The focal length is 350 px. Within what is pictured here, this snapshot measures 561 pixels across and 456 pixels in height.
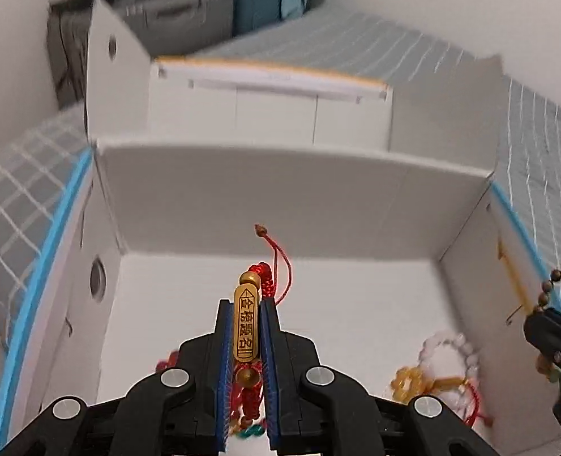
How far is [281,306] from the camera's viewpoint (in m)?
0.29

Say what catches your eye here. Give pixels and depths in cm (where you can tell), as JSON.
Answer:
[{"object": "open white box", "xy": [282, 180], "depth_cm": 26.2}, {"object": "white pearl bracelet", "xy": [452, 348]}, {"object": "gold bar charm", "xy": [246, 325], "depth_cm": 11.0}]

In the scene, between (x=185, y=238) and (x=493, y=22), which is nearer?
(x=185, y=238)

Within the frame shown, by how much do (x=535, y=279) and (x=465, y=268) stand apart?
0.10m

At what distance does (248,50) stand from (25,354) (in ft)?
2.64

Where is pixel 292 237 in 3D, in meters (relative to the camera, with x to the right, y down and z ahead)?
(0.011, 0.008, 0.309)

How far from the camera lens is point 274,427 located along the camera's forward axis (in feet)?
0.21

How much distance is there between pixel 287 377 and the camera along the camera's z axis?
0.08 meters

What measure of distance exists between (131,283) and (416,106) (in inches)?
15.79

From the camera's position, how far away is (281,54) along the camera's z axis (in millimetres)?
772

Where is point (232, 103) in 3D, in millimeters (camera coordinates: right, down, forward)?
(-62, -168, 444)

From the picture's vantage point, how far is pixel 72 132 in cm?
40.9

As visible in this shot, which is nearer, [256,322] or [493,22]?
[256,322]

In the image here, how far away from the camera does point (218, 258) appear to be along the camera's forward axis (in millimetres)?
318

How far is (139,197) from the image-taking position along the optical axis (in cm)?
25.6

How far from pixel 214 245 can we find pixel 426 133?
11.46 inches

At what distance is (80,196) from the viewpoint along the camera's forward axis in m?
0.20

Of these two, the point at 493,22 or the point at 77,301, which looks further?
the point at 493,22
